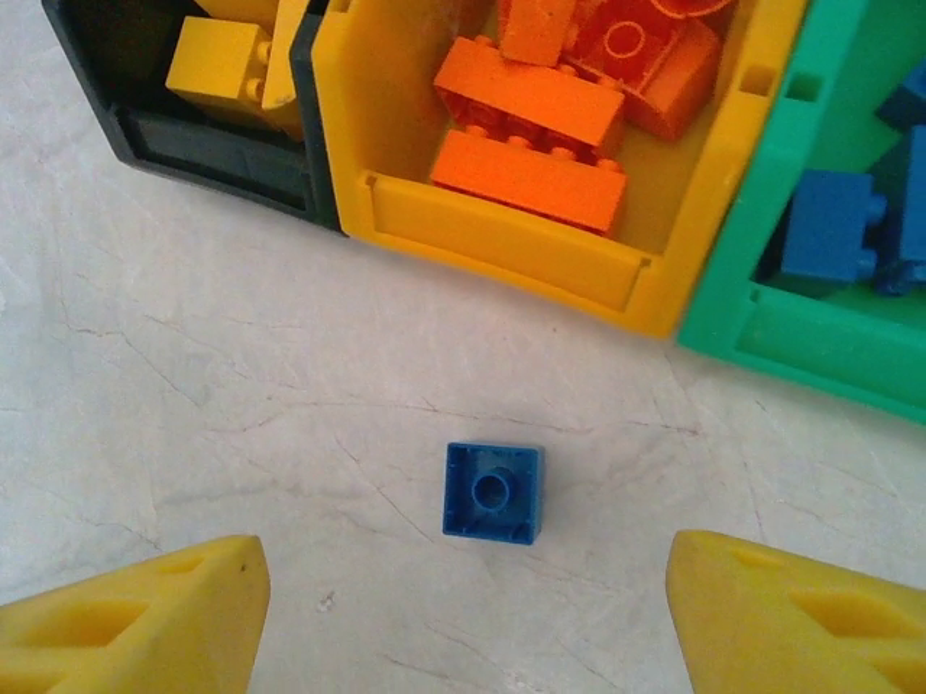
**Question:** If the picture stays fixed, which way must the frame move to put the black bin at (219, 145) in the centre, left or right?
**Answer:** Left.

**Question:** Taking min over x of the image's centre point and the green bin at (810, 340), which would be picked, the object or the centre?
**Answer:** The centre.

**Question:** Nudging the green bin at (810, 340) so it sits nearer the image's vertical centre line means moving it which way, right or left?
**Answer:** Left.

